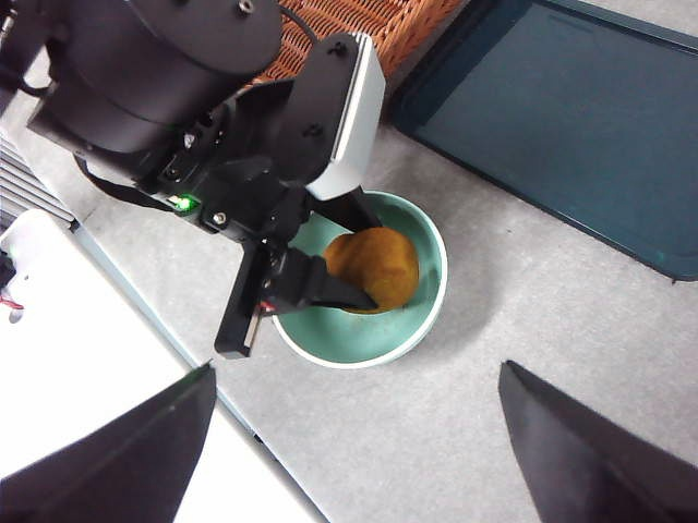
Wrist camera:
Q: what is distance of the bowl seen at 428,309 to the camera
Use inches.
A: Roughly 12.0 inches from the viewpoint.
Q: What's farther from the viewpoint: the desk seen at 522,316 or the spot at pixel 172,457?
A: Probably the desk seen at 522,316.
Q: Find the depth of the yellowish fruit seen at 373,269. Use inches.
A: I'd say 11.4 inches.
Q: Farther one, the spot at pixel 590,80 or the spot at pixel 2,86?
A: Looks like the spot at pixel 590,80.
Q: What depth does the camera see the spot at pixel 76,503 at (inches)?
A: I'd estimate 2.8 inches.
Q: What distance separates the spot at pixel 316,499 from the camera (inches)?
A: Roughly 12.7 inches.
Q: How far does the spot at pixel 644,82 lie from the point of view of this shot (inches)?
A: I'd say 13.8 inches.
